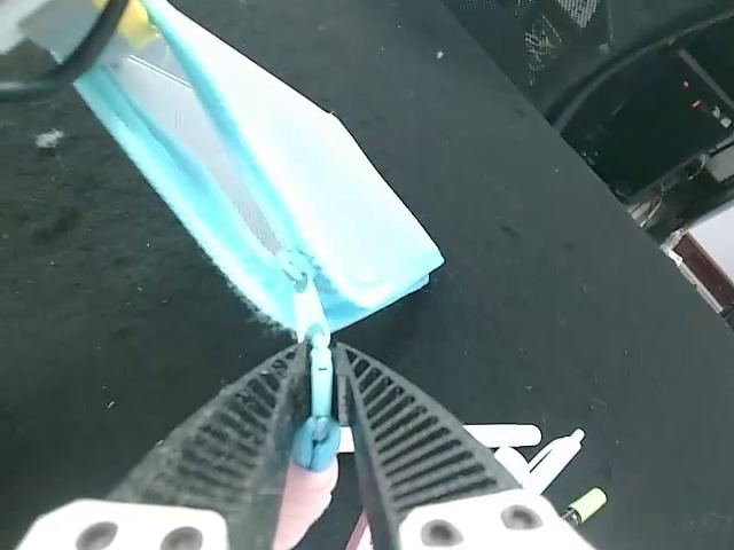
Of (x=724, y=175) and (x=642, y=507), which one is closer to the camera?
(x=642, y=507)

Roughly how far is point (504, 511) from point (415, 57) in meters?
0.384

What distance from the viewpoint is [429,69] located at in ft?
1.326

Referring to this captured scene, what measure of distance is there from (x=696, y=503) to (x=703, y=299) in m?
0.165

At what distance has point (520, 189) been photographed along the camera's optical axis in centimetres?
39.1

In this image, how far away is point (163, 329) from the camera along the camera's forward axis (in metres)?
0.254

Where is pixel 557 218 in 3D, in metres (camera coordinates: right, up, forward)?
(0.150, 0.040, 0.395)

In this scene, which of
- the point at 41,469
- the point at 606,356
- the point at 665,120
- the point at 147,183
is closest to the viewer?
the point at 41,469

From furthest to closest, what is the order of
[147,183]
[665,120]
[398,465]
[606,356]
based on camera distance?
1. [665,120]
2. [606,356]
3. [147,183]
4. [398,465]

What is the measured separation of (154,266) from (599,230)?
0.326 metres

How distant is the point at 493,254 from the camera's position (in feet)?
1.165

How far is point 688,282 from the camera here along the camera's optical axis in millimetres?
426

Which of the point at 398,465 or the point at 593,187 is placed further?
the point at 593,187

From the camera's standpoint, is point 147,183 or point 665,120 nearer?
point 147,183

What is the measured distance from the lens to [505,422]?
0.308m

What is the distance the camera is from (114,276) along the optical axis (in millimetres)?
254

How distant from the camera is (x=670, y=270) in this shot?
16.62 inches

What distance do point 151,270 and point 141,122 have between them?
4.40 inches

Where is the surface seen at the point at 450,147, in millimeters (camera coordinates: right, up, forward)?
(65, 90, 380)

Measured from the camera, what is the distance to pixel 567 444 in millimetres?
318

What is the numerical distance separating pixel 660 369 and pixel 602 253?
0.303 feet

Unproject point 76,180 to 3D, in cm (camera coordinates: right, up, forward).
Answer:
(-14.5, 4.6, 26.5)

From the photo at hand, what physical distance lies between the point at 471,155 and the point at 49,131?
10.61 inches
